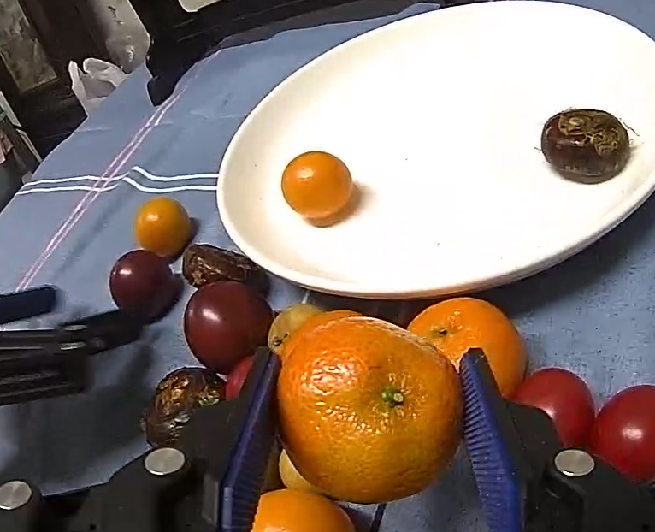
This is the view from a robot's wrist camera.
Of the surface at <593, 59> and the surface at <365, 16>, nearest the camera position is the surface at <593, 59>.
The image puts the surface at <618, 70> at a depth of 24.7 cm.
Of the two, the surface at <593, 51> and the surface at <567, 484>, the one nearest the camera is the surface at <567, 484>.
